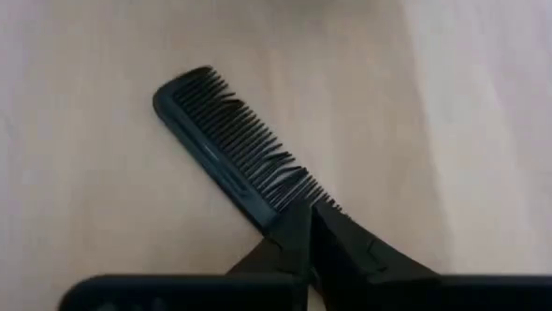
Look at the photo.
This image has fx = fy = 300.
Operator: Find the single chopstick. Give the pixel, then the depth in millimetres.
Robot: I can't spot any single chopstick.
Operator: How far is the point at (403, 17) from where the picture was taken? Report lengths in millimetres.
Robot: Its depth is about 155 millimetres.
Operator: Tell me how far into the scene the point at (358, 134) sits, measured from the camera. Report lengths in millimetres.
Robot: About 131 millimetres from the camera.
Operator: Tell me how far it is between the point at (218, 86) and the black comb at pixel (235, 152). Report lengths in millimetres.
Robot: I'd say 28 millimetres.
